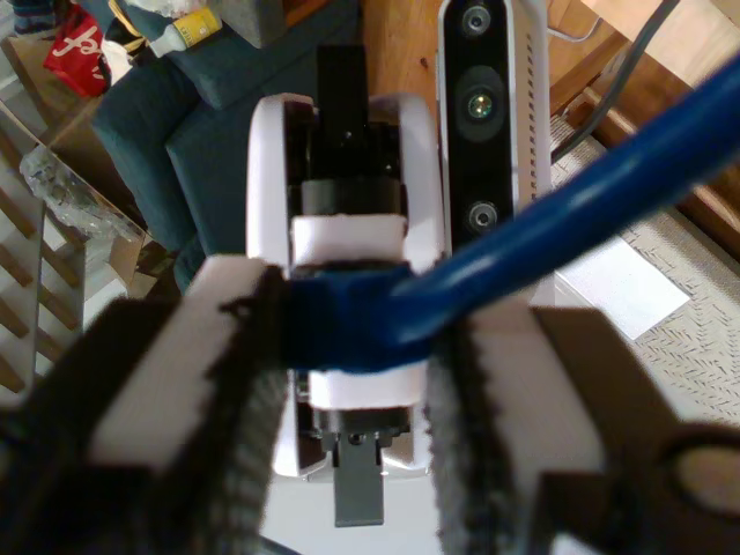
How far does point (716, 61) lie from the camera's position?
20.43 inches

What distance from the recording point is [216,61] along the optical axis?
2.129 meters

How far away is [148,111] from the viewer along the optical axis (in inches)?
85.46

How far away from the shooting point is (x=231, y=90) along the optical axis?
2.199 metres

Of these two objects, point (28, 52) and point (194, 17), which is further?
point (28, 52)

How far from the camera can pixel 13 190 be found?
10.341ft

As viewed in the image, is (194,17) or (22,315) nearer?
(194,17)

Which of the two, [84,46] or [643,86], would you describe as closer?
[643,86]

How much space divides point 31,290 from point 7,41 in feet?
4.024

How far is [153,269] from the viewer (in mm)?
3337

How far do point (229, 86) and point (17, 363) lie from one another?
6.778 ft

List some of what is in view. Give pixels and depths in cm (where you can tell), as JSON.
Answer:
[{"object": "dark blue sofa", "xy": [219, 105], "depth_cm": 221.0}, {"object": "pale rug", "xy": [708, 330], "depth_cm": 145.4}, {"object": "cable", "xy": [556, 219]}]

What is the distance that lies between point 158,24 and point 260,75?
1.075 ft

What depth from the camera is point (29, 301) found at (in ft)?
11.229

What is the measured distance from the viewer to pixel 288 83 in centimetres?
231.6

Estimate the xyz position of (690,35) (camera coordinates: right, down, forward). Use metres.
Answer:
(0.228, -0.175, 0.519)

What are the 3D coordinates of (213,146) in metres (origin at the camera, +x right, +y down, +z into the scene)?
(-0.535, -0.418, 2.292)

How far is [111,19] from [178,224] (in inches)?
27.60
